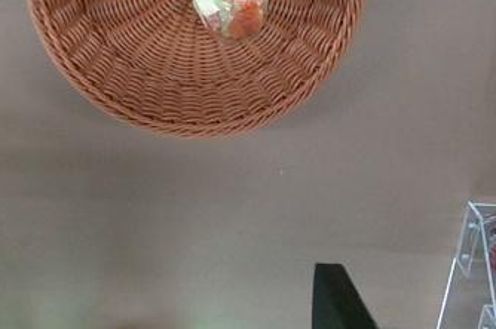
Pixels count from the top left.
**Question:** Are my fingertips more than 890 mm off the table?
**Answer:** Nope.

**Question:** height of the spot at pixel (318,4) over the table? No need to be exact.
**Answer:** 25 mm.

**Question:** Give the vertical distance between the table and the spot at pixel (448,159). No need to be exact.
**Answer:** 0 mm.

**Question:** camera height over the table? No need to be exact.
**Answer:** 548 mm.

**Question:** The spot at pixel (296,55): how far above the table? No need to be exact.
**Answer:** 29 mm.

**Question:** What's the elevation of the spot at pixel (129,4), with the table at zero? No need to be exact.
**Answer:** 17 mm.

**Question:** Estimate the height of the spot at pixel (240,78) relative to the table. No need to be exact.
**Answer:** 18 mm.

